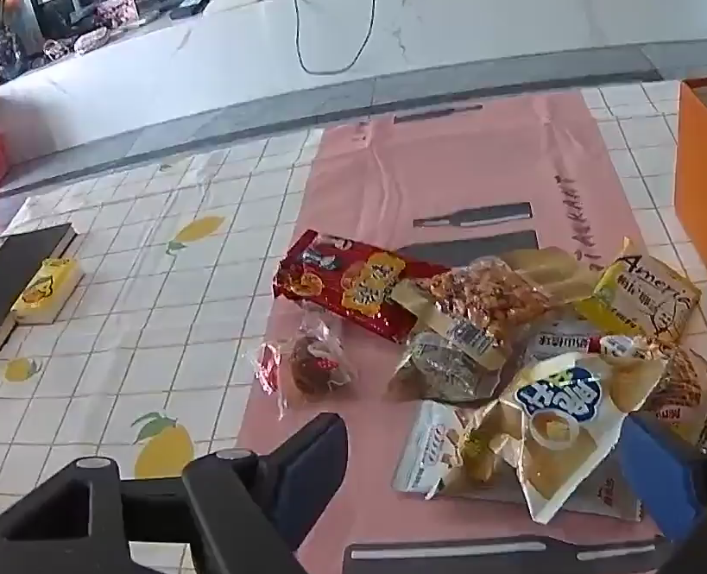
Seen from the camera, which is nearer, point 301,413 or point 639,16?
point 301,413

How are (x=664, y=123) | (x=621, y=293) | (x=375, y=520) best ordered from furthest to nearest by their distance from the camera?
(x=664, y=123) → (x=621, y=293) → (x=375, y=520)

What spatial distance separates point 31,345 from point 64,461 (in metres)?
0.168

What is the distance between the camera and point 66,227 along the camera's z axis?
703 millimetres

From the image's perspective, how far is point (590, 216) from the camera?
50.9 centimetres

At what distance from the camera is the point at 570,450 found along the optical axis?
26.9cm

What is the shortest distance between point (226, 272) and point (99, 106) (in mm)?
1736

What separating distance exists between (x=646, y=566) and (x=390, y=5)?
175.2 centimetres

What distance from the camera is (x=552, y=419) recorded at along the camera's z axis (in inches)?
11.01

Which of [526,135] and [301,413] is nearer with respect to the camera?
[301,413]

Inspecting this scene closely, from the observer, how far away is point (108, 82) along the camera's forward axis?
195.8 cm

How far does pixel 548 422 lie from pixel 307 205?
15.61 inches

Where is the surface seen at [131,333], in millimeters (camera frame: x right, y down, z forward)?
(-197, 41, 544)

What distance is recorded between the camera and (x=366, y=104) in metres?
1.771

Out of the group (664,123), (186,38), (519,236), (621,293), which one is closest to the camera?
(621,293)

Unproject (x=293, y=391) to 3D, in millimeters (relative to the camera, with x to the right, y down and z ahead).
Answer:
(-42, 69, 429)

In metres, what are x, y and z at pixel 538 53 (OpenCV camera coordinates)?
(0.538, -0.709, 1.795)

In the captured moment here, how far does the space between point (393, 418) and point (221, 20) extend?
5.626ft

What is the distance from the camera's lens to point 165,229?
0.663 m

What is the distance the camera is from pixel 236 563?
73 mm

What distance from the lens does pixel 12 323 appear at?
1.964 ft

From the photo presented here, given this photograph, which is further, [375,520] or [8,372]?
[8,372]

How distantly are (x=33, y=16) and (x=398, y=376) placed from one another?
2.331 metres
